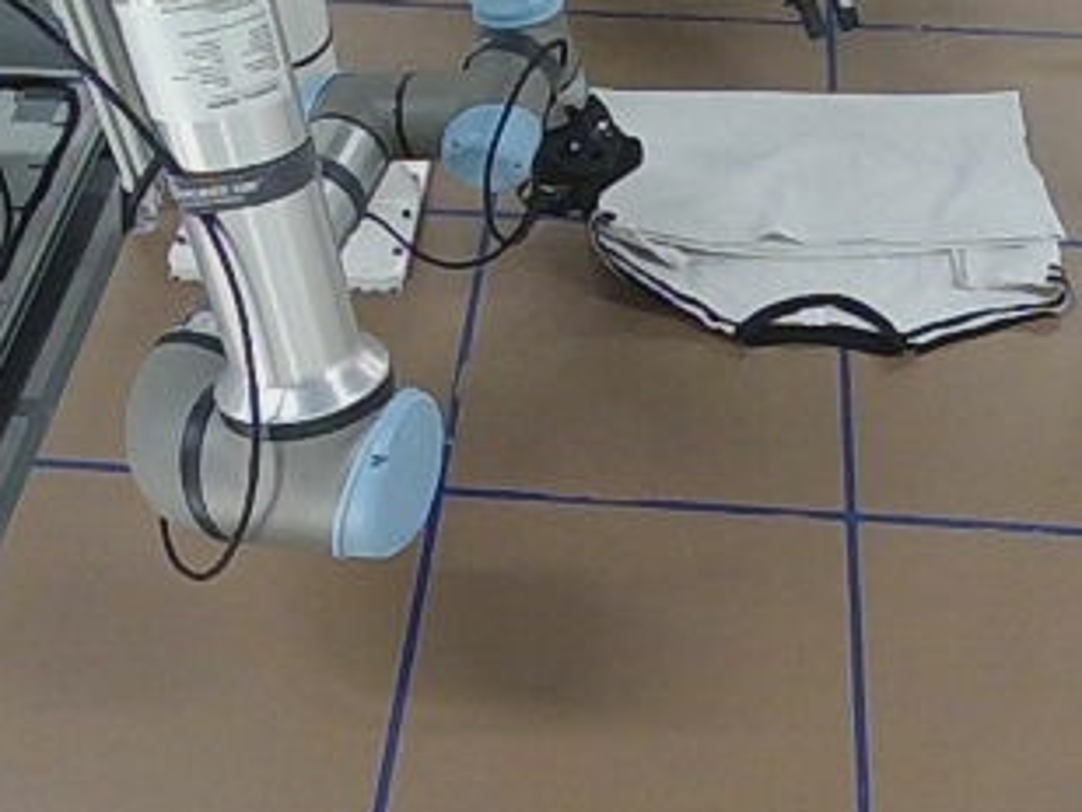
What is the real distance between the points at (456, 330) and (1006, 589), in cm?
62.1
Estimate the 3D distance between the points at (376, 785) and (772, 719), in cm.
34.1
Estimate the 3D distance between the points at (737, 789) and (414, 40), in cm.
110.1
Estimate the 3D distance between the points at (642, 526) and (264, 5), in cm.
63.7
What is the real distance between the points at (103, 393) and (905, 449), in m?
0.81
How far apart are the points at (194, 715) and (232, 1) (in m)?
0.64
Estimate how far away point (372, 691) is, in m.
1.13
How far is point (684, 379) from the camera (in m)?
1.33
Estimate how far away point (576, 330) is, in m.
1.38
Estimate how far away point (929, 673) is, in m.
1.14
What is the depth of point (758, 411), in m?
1.31
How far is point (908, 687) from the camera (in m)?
1.13
